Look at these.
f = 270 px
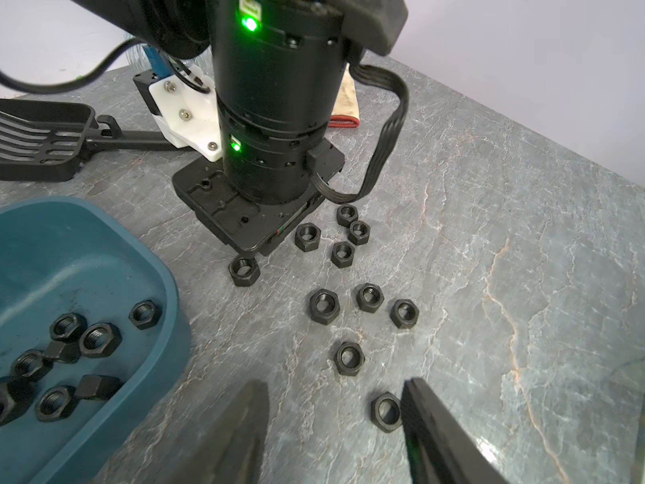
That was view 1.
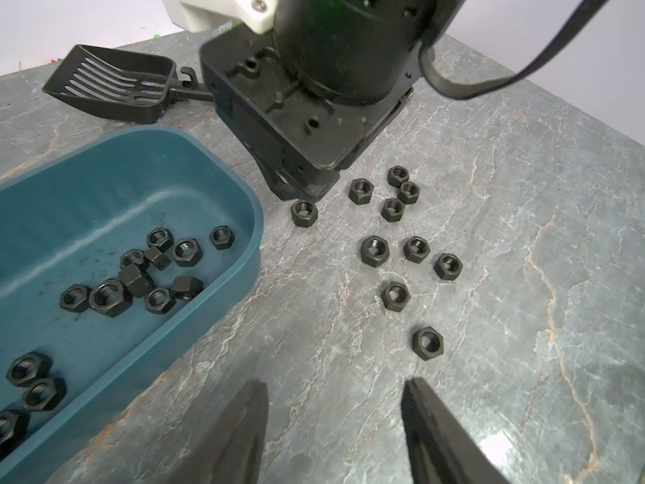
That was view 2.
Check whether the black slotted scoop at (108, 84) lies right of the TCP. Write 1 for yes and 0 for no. 0
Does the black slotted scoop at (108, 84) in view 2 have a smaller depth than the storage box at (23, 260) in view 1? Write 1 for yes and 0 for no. 0
